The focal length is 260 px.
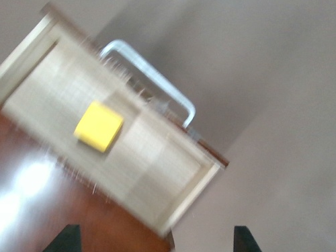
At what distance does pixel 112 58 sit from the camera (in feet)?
1.756

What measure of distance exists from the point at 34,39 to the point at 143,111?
0.592ft

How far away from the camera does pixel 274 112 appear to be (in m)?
0.562

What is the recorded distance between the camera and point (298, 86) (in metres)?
0.565

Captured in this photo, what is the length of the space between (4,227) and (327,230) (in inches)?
25.10

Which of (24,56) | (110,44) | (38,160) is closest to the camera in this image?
(38,160)

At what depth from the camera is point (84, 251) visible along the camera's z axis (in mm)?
325

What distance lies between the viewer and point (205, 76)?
1.806 ft

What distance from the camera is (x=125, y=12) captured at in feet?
1.755

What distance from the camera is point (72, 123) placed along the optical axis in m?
0.422

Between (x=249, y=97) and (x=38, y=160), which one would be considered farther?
(x=249, y=97)

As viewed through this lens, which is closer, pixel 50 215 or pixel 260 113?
pixel 50 215

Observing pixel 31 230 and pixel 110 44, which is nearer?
pixel 31 230

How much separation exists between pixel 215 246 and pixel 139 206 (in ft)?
0.783

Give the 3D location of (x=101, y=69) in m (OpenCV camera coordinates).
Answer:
(-0.103, -0.087, 0.412)

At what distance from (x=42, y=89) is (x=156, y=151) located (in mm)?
204

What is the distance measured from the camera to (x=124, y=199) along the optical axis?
1.396ft

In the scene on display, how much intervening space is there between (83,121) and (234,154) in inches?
12.96

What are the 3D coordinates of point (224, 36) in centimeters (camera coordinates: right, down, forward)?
(11.9, -18.8, 55.2)

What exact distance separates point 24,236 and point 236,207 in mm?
411

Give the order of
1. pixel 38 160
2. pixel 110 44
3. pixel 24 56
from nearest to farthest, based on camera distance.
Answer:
pixel 38 160
pixel 24 56
pixel 110 44

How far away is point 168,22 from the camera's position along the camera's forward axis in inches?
21.36

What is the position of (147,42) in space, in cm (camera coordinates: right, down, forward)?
(-4.1, -17.0, 54.0)
